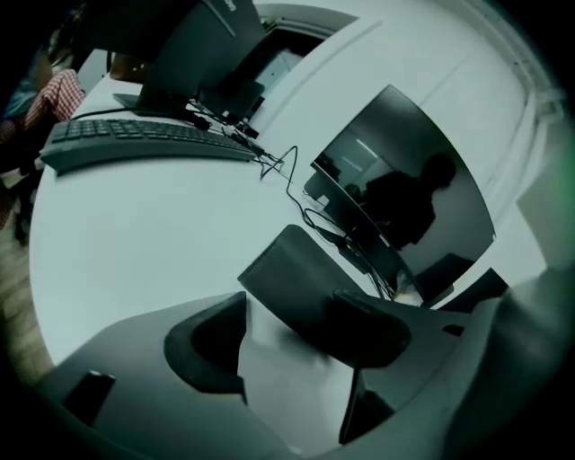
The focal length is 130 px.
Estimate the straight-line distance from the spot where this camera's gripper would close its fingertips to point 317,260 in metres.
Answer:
0.127

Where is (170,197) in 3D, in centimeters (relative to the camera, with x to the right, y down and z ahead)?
(-13.0, -3.4, 11.8)

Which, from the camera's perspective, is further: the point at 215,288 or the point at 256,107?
the point at 256,107

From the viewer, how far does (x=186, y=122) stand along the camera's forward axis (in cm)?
26.1

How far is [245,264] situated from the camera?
5.30 inches

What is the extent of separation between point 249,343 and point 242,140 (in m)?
0.490

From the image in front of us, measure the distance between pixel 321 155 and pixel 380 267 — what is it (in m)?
0.450

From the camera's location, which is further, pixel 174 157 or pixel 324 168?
pixel 324 168

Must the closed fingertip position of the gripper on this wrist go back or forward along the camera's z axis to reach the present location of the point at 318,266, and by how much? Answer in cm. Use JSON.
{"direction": "forward", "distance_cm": 11.0}

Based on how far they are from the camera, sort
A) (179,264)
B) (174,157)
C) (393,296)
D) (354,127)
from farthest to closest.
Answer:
(393,296)
(354,127)
(174,157)
(179,264)

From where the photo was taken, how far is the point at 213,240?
0.417 feet

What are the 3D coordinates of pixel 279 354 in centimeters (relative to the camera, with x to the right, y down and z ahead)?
(-0.8, 10.2, 8.7)

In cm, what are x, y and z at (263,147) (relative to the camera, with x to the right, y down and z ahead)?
(-13.2, -40.6, 61.4)

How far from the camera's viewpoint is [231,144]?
0.983 ft

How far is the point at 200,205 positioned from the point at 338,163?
1.140 feet

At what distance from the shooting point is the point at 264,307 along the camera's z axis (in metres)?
0.111

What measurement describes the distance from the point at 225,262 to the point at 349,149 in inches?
15.40

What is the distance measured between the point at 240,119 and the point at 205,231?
2.051 ft

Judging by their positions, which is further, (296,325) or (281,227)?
(281,227)

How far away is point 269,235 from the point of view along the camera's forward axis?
197mm

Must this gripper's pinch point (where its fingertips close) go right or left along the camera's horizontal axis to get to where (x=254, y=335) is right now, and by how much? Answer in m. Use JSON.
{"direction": "left", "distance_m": 0.039}

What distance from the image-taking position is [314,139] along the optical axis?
20.98 inches

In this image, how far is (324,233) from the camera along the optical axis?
35.0 cm

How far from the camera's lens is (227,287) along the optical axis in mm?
104

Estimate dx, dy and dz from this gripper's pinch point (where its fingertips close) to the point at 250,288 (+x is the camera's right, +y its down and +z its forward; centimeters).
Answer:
(-4.5, 0.2, 0.7)

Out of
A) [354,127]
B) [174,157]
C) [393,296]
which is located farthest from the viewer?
[393,296]

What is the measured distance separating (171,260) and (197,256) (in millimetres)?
22
